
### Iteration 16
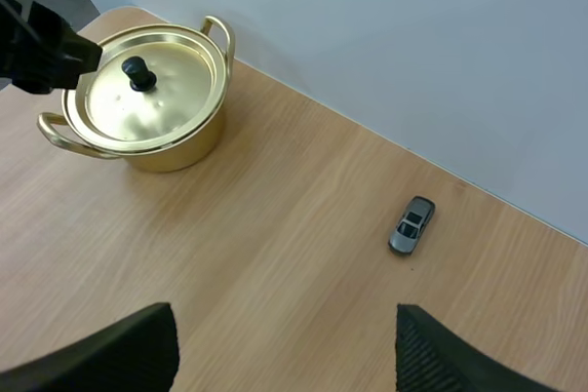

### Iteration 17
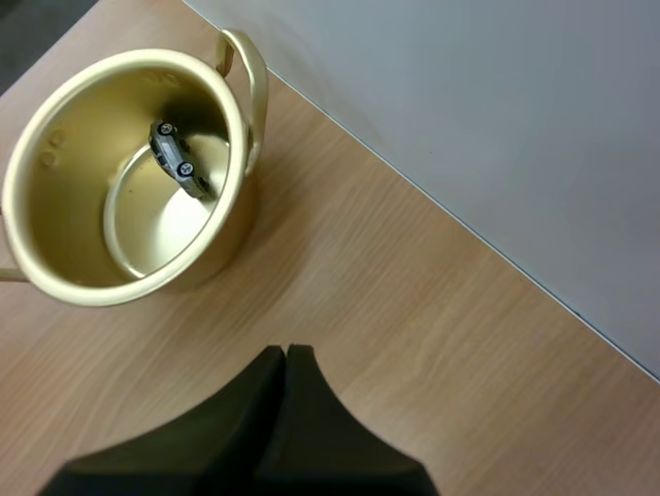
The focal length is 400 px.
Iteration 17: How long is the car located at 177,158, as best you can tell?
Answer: That's around 0.061 meters.
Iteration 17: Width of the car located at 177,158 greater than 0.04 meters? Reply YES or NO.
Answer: NO
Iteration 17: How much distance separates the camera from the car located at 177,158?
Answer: Approximately 0.281 meters.
